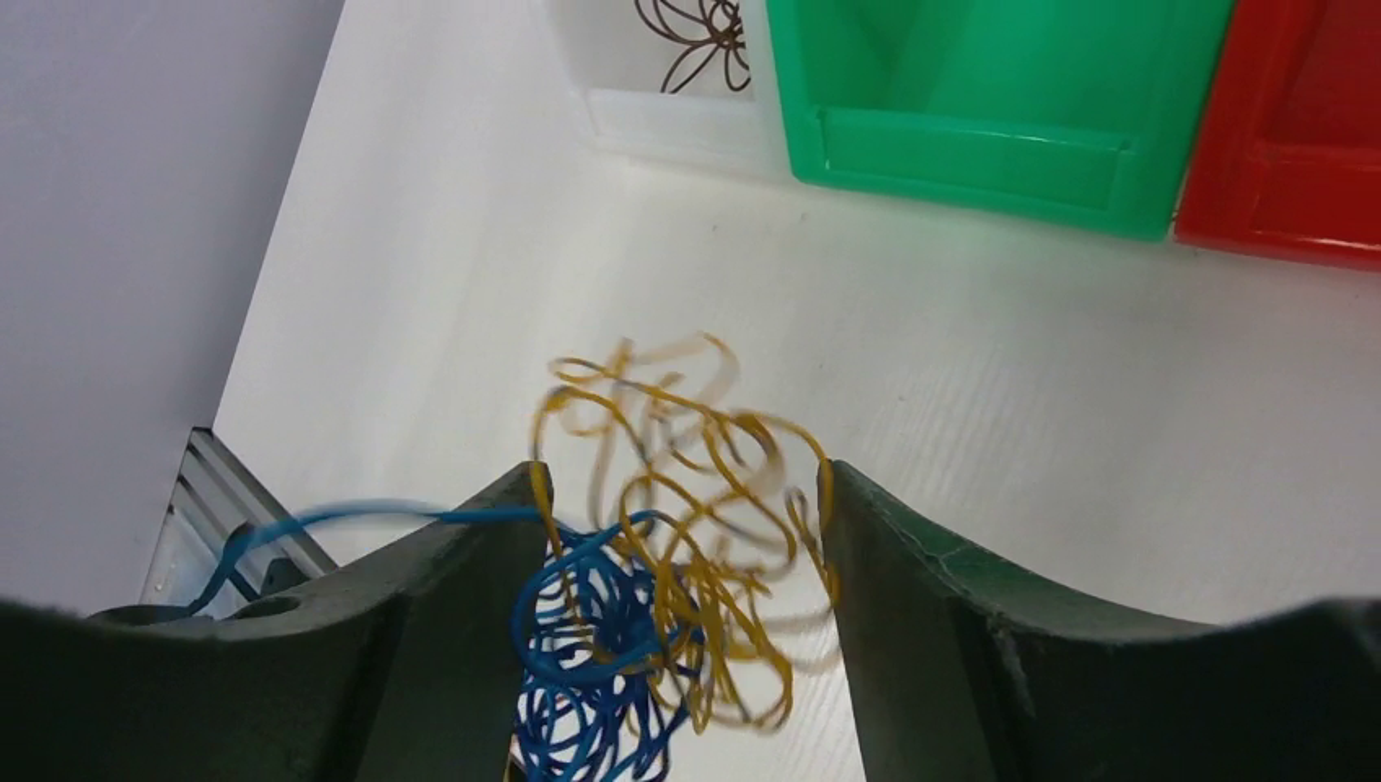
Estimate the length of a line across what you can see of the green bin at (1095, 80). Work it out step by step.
Physical span: about 11.8 cm
Opposite edges: (784, 119), (1196, 119)
Span in pixels = 1196 - 784 = 412 px
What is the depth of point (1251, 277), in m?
0.199
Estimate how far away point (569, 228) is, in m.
0.368
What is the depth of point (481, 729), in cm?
10.0
